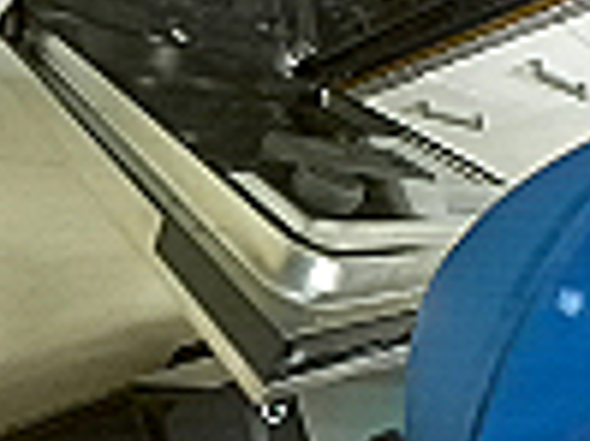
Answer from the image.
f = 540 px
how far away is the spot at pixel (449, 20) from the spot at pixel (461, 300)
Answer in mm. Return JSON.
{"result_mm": 834}
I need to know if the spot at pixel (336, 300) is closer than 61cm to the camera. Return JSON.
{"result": true}
